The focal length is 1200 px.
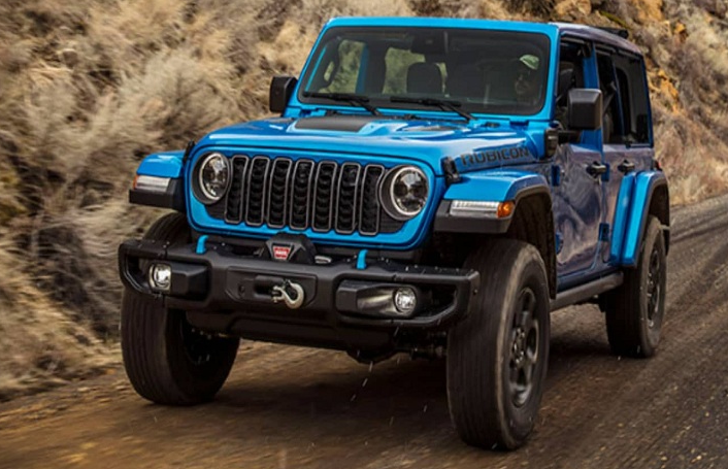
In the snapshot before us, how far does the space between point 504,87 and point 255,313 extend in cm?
219

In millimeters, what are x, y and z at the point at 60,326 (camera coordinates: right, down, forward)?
(-1751, 529, 6987)

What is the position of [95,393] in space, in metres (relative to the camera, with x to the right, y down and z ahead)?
(-1.40, 0.83, 6.33)

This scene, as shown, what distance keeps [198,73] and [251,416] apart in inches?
218

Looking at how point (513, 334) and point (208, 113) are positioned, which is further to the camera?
point (208, 113)

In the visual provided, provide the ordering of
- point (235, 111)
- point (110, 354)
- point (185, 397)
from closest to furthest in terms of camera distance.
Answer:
point (185, 397)
point (110, 354)
point (235, 111)

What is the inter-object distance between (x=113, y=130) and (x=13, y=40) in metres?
1.45

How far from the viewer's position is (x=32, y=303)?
697 cm

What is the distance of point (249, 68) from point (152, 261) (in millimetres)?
7558

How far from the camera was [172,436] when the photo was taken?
5.54 meters

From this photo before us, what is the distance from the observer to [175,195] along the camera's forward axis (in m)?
5.69

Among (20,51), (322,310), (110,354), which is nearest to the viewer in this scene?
(322,310)

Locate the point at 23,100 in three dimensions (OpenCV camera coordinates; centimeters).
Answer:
(-246, -97, 873)

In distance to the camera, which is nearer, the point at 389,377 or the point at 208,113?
the point at 389,377

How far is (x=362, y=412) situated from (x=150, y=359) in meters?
1.12

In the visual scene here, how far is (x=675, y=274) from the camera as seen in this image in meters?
12.0

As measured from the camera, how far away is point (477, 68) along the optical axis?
264 inches

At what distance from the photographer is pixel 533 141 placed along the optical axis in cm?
622

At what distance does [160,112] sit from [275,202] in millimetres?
4679

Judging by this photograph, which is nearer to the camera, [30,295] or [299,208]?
[299,208]

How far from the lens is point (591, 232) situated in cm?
714

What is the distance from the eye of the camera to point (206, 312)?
546 centimetres

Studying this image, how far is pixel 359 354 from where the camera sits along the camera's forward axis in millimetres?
5586
